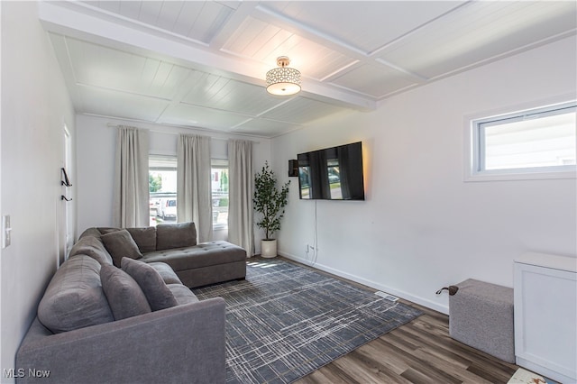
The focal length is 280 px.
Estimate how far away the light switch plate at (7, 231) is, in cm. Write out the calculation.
Edge pixels: (6, 214), (6, 247)
Real span ~ 12.7 cm
Span in the image = 247 - 214 = 33 px
Distance = focal length * real span / span in the image = 280 * 12.7 / 33 = 107.8 cm
